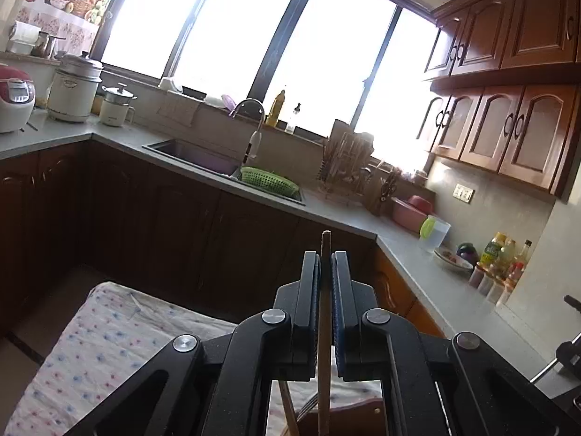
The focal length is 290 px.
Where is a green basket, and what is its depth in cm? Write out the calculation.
Pixel: (257, 177)
Opposite edges: (240, 171), (297, 192)
Size in the image = √((297 - 240)² + (192 - 171)²) = 61 px
Actual size ≈ 28.4 cm
Distance = focal length · actual size / size in the image = 290 · 28.4 / 61 = 135.0 cm
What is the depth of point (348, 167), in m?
1.566
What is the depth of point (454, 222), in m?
1.595
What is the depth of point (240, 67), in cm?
172.2
